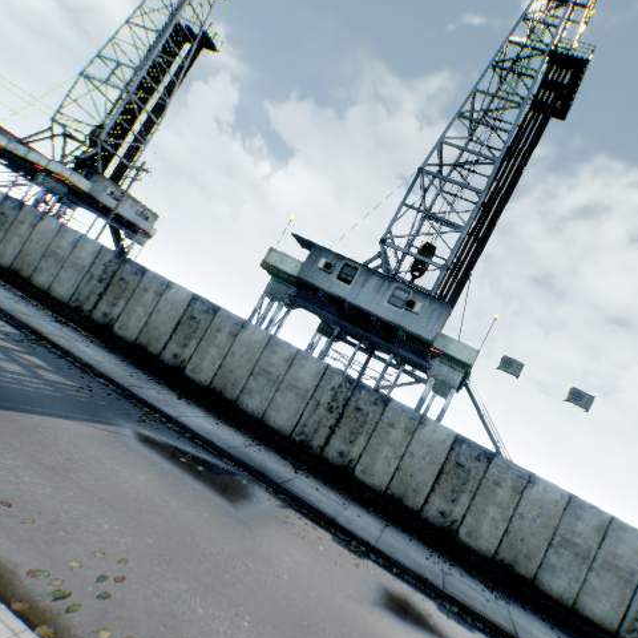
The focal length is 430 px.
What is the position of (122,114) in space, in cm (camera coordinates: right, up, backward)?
(-1803, 1895, -4264)

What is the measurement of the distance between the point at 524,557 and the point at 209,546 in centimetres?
967

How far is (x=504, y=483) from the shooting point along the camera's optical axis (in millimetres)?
12379

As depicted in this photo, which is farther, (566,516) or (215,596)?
(566,516)

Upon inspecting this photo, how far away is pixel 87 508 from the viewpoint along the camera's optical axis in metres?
6.70

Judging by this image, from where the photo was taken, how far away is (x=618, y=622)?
10.7 meters

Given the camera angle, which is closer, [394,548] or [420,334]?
[394,548]

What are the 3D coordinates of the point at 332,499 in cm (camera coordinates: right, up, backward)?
(46, -533, -1234)

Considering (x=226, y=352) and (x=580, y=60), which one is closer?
(x=226, y=352)

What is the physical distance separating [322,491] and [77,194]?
3479 cm

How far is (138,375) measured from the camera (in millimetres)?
15268

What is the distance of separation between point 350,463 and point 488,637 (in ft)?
20.2

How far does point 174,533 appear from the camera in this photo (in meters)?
7.11

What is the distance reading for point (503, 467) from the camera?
1250cm

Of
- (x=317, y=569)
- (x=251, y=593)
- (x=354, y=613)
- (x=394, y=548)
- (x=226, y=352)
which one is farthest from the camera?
(x=226, y=352)

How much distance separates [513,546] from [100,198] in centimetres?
3598

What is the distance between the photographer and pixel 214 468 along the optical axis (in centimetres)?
1081

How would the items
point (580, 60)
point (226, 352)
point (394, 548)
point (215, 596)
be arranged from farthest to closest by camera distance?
point (580, 60) → point (226, 352) → point (394, 548) → point (215, 596)

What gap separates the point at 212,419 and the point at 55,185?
1084 inches

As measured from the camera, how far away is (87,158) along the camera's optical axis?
3865 cm

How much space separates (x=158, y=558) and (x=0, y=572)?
1962 mm

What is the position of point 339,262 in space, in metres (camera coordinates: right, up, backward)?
(1.03, 2.53, -19.55)

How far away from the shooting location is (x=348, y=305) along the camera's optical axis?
19.1 metres
